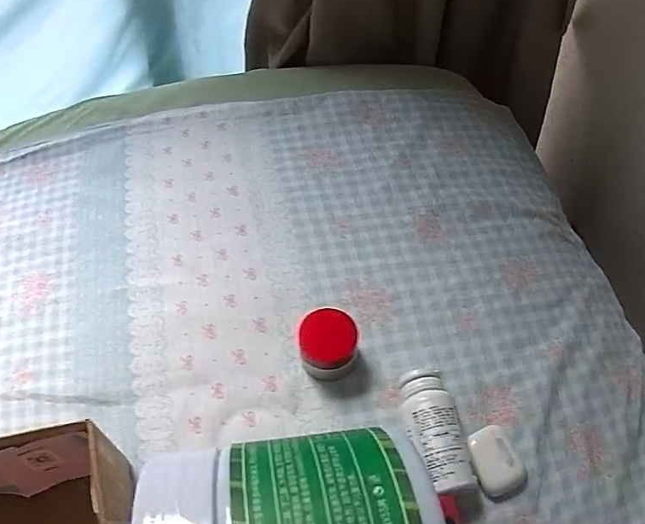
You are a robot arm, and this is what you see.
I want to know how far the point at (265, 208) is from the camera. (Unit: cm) 58.7 centimetres
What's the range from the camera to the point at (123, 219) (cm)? 57.9 centimetres
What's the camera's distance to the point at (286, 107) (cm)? 69.4 centimetres
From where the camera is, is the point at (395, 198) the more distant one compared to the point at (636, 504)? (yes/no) yes
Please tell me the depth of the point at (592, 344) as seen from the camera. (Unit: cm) 49.2 centimetres
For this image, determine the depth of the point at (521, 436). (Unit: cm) 42.6 centimetres
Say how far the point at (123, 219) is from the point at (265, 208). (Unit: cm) 16.5 centimetres
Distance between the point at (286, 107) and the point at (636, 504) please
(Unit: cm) 62.2 centimetres
